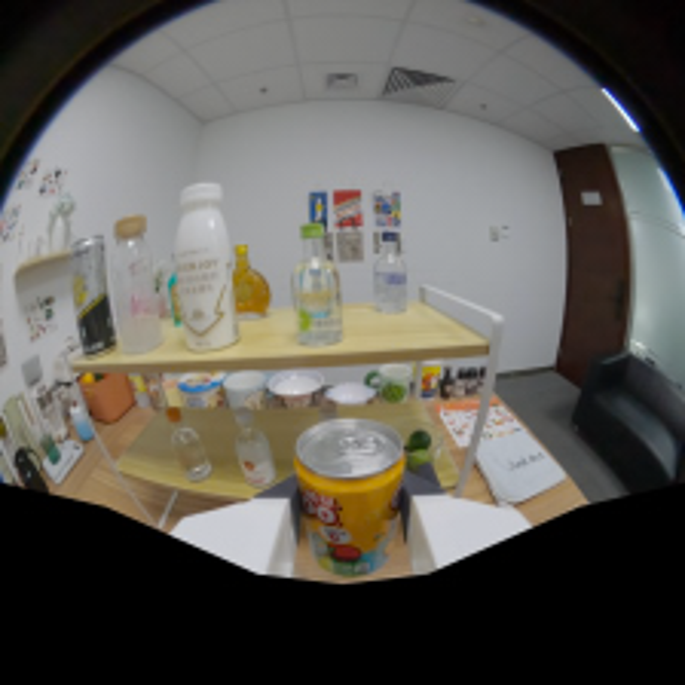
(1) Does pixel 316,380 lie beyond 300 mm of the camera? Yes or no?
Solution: yes
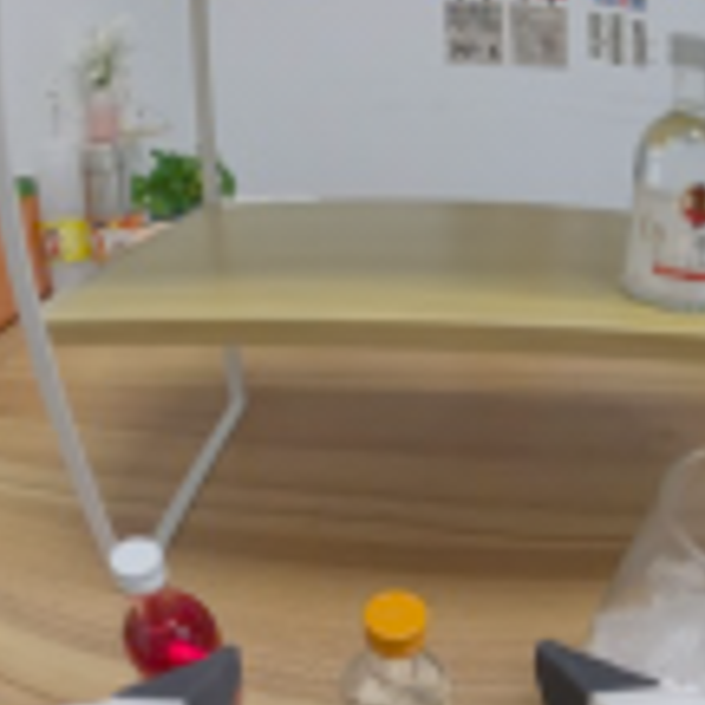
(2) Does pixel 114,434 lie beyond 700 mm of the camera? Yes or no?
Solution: no
